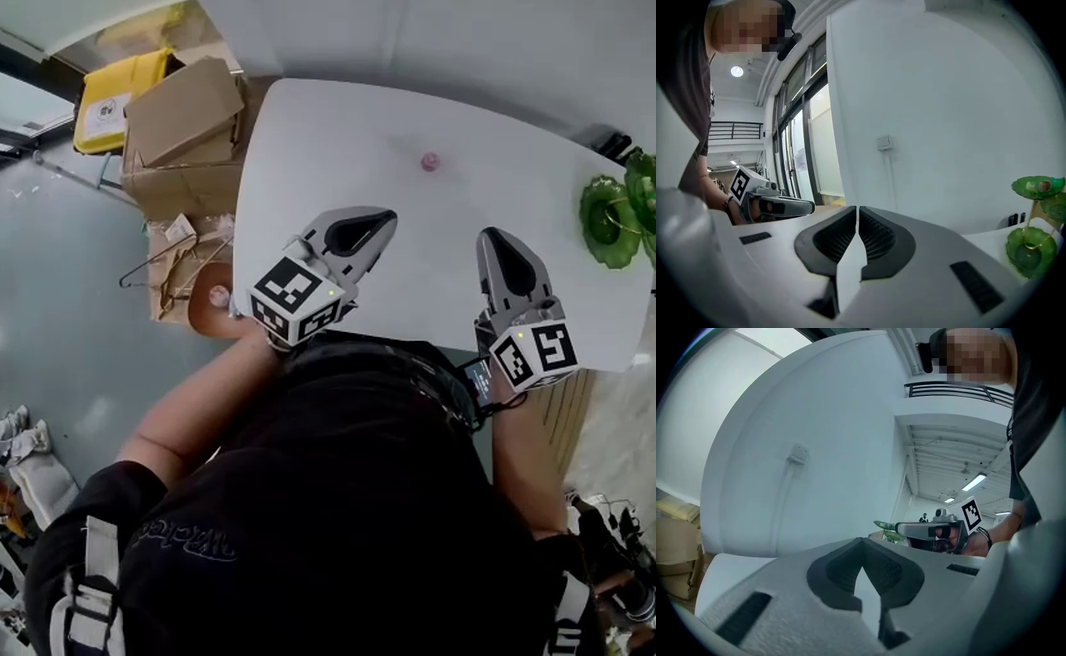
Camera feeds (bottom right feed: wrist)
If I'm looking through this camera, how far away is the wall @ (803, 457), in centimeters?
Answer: 42.2 centimeters
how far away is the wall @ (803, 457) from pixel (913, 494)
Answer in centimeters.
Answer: 585.6 centimeters
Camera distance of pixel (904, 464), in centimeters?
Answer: 208.7 centimeters
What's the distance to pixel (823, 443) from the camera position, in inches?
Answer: 19.9 inches
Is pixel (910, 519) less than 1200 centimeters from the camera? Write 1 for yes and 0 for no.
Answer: 1
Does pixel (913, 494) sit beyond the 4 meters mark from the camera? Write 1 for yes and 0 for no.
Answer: 1
